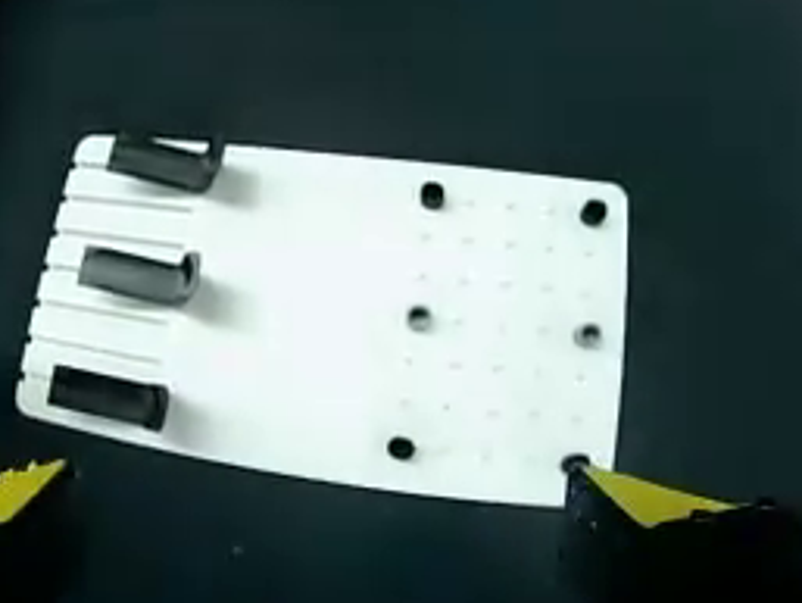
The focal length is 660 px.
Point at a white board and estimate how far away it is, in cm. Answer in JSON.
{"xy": [294, 367], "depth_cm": 30.3}
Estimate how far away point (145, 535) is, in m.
0.293
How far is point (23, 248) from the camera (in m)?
0.352
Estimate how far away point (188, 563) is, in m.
0.286
